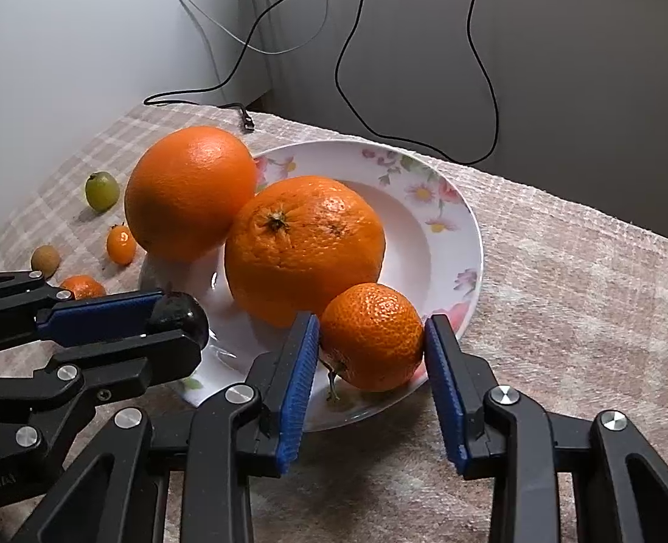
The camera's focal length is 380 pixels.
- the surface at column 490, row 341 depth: 17 cm.
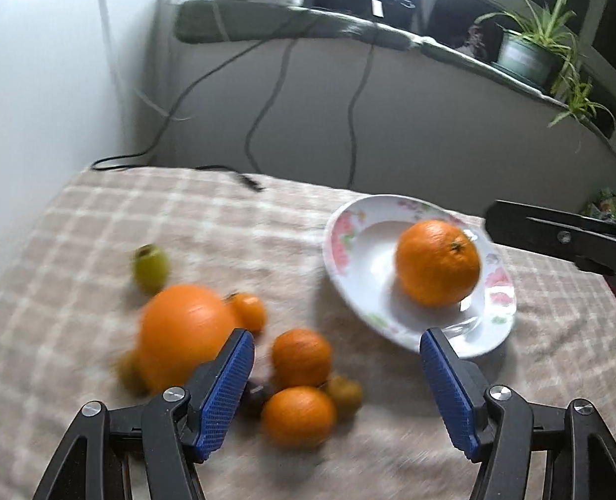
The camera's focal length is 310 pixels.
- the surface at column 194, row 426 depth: 7 cm.
